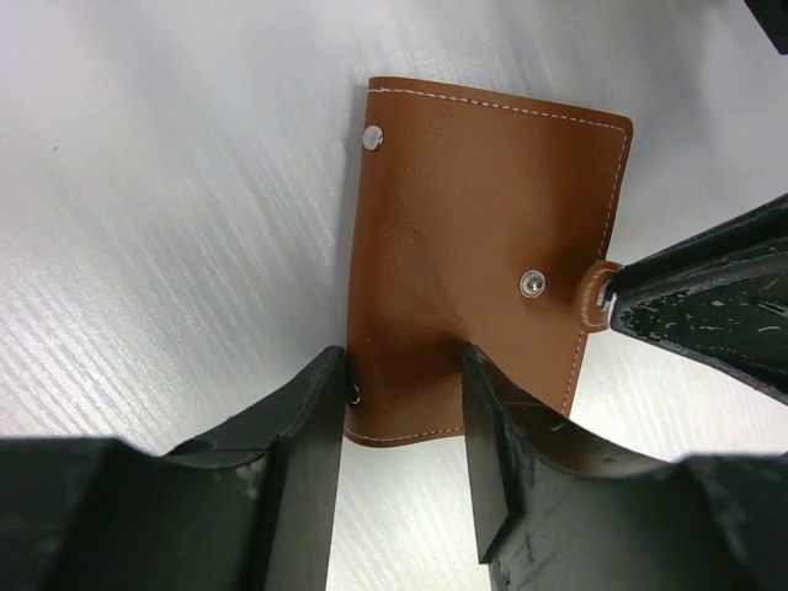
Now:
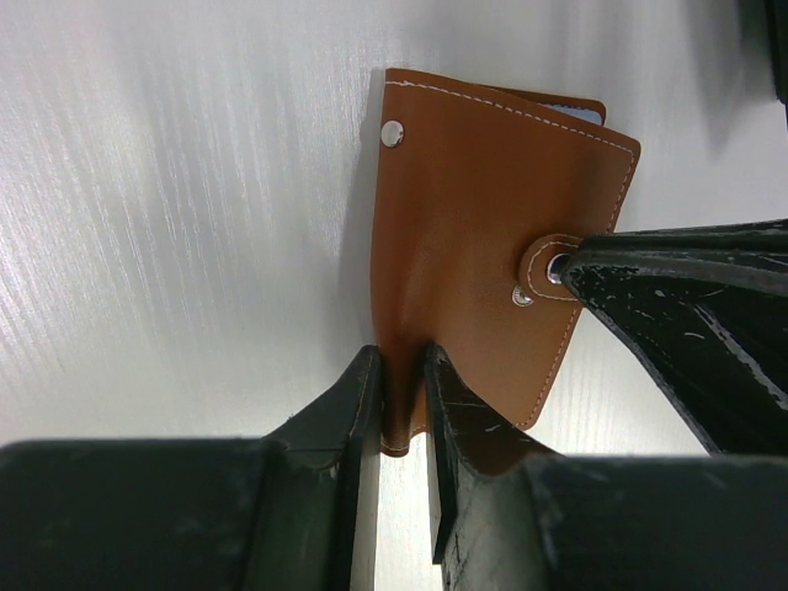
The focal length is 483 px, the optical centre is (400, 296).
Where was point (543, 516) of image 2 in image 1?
on the gripper
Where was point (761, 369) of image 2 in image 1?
moved
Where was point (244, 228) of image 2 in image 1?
[255, 310]
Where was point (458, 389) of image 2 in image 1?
on the gripper
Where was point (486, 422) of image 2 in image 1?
on the gripper
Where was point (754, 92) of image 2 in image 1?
out of view
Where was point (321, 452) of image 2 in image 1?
on the gripper
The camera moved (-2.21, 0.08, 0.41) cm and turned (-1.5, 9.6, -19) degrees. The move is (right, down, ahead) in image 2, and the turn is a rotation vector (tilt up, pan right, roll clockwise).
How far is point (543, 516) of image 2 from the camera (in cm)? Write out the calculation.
In image 1: it moves with the camera, so can't triangulate
Depth: about 3.2 cm
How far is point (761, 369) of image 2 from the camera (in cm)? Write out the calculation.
In image 1: it moved, so can't triangulate
Depth: about 10.4 cm
